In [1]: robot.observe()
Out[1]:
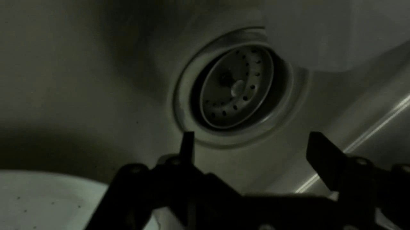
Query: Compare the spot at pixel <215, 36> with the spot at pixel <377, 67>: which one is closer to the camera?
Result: the spot at pixel <215, 36>
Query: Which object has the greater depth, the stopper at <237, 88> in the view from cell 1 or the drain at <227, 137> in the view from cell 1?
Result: the drain
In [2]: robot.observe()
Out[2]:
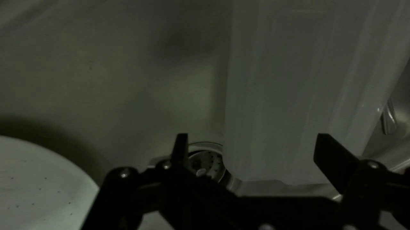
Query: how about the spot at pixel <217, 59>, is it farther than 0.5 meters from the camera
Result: no
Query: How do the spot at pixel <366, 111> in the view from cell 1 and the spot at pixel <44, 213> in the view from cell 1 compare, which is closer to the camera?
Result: the spot at pixel <44, 213> in the view from cell 1
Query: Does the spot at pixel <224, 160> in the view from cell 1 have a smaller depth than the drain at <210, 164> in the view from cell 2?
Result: yes
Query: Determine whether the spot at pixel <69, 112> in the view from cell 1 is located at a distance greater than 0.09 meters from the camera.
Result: yes
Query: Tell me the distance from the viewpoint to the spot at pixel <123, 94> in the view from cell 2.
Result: 0.255 meters
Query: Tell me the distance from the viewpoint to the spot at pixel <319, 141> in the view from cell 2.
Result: 0.154 meters
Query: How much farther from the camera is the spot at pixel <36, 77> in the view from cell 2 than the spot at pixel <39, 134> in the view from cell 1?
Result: 0.073 meters
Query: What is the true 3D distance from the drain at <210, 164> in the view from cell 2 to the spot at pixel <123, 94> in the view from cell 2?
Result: 0.143 meters
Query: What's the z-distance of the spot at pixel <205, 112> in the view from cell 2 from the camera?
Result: 0.279 meters
